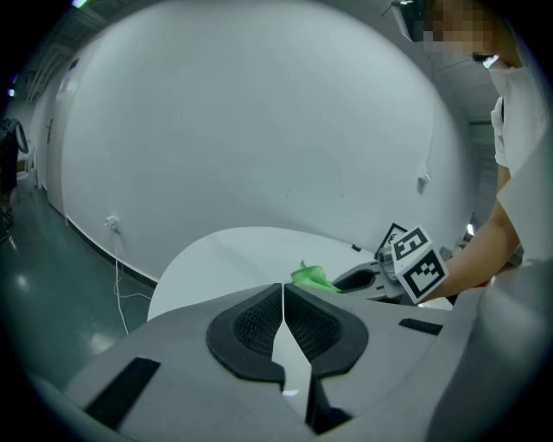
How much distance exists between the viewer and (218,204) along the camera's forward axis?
534 mm

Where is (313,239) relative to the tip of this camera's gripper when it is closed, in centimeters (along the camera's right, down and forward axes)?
(13.5, 2.7, 42.0)

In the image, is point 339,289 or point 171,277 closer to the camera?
point 171,277

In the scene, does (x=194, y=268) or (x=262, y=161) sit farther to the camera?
(x=262, y=161)

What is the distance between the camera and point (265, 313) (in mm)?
79

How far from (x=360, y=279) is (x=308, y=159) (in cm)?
47.2

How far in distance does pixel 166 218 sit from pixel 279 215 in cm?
56.2

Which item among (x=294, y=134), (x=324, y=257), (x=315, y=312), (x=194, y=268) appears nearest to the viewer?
(x=315, y=312)

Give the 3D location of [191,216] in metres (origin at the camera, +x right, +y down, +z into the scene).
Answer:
(-0.405, -0.019, 0.539)

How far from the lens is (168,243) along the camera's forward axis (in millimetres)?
570

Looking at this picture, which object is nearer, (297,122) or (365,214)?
(297,122)

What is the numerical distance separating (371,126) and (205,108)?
2.450ft

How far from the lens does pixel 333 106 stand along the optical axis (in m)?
0.43

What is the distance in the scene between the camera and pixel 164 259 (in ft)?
1.95

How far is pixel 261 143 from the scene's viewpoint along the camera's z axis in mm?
473

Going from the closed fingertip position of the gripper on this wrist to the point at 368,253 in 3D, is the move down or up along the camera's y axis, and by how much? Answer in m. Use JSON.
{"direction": "down", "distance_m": 0.128}

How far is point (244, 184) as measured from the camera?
51.9 cm

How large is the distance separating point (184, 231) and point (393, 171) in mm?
1126

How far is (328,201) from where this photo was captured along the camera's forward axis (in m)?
0.57

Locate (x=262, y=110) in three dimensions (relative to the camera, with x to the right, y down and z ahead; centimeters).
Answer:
(-6.6, -43.6, 42.7)

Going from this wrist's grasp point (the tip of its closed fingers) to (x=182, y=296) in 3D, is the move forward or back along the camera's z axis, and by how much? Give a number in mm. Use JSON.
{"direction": "forward", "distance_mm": 32}

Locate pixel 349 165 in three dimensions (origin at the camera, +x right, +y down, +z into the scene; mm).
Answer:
(321, -251, 526)

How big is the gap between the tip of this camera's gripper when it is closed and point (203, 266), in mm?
174

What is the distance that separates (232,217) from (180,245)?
344 millimetres

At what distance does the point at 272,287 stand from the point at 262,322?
0.03 m

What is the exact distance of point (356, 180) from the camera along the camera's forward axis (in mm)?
551

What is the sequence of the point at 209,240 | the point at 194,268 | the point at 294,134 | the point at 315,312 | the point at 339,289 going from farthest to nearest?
the point at 294,134
the point at 209,240
the point at 339,289
the point at 194,268
the point at 315,312
